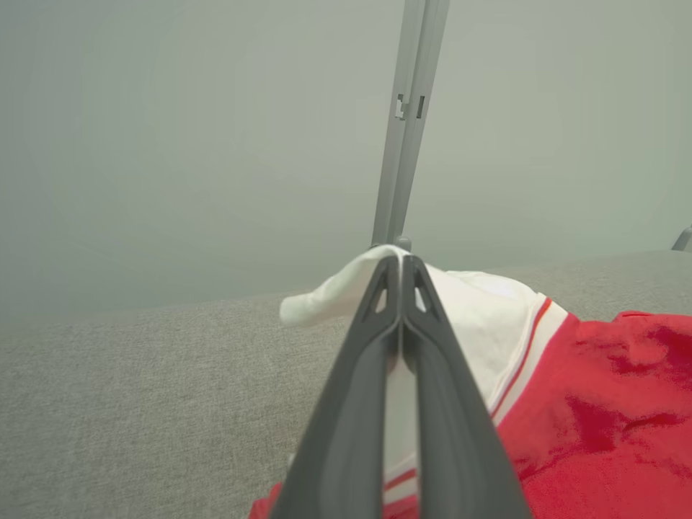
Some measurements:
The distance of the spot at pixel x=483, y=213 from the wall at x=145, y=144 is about 0.581 metres.
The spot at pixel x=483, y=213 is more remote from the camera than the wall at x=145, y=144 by 0.215 metres.
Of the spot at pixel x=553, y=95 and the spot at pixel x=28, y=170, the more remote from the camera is the spot at pixel x=553, y=95.
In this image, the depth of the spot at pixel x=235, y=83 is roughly 0.457 metres.
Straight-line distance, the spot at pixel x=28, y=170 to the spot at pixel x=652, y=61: 1.030 metres.
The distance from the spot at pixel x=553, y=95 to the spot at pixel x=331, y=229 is 0.466 metres.
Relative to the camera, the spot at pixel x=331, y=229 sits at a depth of 0.611 metres.
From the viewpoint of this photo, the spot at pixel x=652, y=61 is 0.585 metres away.
